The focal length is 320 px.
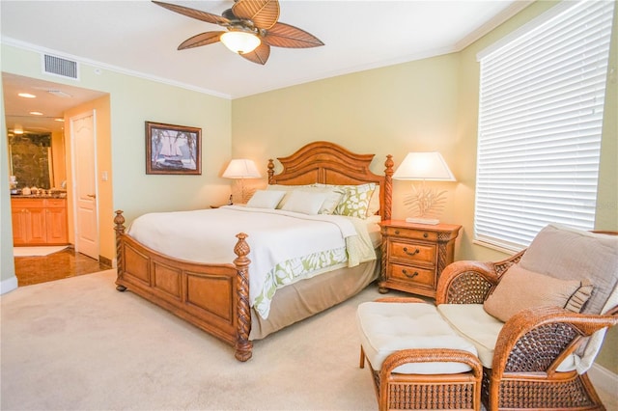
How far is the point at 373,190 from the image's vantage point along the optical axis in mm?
3779

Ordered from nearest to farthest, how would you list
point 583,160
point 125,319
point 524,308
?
point 524,308 < point 583,160 < point 125,319

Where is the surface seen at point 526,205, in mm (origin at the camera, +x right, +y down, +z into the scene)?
(1710, -4, 2482)

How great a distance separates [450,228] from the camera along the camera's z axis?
122 inches

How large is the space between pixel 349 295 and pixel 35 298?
312 cm

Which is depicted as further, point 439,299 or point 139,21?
point 139,21

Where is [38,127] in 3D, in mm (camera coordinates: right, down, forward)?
(-5531, -1587, 6453)

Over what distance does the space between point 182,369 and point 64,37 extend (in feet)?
11.2

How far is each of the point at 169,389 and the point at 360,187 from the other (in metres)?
2.72

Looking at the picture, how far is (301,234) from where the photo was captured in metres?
2.57

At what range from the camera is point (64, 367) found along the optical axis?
2035mm

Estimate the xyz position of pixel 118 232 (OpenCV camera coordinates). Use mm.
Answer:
(-2018, 291, 3344)

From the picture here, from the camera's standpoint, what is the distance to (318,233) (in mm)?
2719

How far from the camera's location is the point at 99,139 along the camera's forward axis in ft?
14.1

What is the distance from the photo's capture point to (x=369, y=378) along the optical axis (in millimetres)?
1969

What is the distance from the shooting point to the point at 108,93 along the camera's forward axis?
13.2ft

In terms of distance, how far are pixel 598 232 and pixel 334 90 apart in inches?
130

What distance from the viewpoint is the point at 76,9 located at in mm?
2660

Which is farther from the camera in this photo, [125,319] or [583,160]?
[125,319]

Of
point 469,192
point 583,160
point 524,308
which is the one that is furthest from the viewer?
point 469,192

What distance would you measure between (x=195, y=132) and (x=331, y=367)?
13.6 ft

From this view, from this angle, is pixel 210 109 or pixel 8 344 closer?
pixel 8 344

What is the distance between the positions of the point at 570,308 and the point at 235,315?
6.22ft
